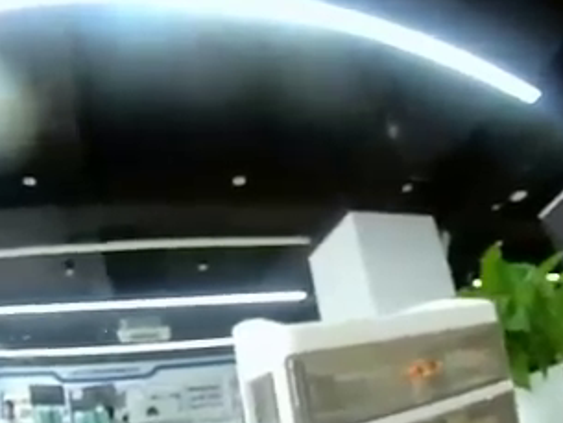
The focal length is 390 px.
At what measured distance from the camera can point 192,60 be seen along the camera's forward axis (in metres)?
2.257

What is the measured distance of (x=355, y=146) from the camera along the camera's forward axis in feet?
10.302

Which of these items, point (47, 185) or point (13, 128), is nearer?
point (13, 128)

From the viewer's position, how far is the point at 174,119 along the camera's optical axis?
2.603m

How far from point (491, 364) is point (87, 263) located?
4158mm

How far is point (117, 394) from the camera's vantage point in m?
4.565

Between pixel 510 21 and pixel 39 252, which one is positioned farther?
pixel 39 252

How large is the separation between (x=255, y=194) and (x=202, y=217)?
0.529 metres

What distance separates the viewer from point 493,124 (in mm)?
3091

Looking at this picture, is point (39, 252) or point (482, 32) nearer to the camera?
point (482, 32)

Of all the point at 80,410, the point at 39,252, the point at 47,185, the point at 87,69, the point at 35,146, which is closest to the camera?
the point at 87,69

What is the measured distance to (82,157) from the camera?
8.625 ft

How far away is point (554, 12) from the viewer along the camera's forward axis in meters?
2.128

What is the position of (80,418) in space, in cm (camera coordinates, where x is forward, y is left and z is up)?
(418.0, 273.6, -261.9)

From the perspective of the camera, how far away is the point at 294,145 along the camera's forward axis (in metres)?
3.018

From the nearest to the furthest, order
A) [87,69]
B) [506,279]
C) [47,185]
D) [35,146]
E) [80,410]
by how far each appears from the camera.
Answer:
[506,279]
[87,69]
[35,146]
[47,185]
[80,410]

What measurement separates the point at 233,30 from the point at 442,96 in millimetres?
1661

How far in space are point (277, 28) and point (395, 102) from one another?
110.4cm

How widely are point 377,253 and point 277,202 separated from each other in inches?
39.71

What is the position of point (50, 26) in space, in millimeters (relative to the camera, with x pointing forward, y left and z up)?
(1768, 1285, 1107)

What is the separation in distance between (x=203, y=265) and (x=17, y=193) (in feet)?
7.346

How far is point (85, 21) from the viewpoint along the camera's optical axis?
1.833m

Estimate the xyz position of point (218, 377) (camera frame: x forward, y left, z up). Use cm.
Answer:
(514.6, 91.0, -232.5)
